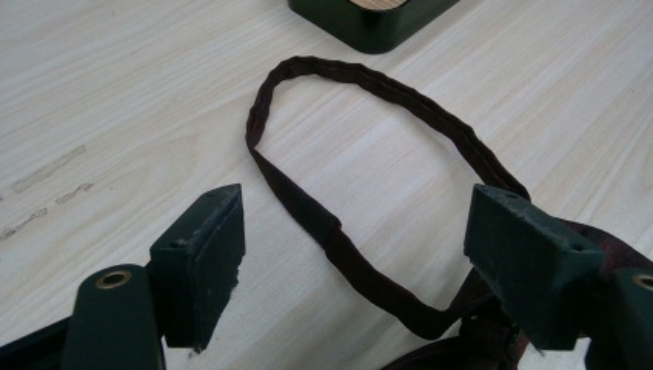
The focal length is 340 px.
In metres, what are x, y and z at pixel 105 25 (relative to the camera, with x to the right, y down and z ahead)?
(-0.160, -0.116, 0.240)

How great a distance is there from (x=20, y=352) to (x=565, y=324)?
103 mm

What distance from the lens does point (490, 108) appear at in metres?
0.193

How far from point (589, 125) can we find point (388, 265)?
0.467ft

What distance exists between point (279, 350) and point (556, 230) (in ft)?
0.353

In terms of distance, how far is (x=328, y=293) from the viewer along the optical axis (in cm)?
14.3

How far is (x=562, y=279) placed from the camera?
6.6 cm

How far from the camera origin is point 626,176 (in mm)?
168

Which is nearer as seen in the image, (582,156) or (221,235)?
(221,235)

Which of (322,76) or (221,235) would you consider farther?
(322,76)

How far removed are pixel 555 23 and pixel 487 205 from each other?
0.217m

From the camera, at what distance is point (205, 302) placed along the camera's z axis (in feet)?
0.237

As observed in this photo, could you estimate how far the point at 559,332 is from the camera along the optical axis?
69 millimetres

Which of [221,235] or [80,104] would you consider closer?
[221,235]

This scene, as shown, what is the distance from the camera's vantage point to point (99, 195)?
0.170 meters

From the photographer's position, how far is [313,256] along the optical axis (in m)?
0.152

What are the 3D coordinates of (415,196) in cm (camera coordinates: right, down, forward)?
(4.4, 0.6, 16.6)

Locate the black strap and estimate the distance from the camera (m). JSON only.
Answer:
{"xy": [293, 198], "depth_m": 0.163}
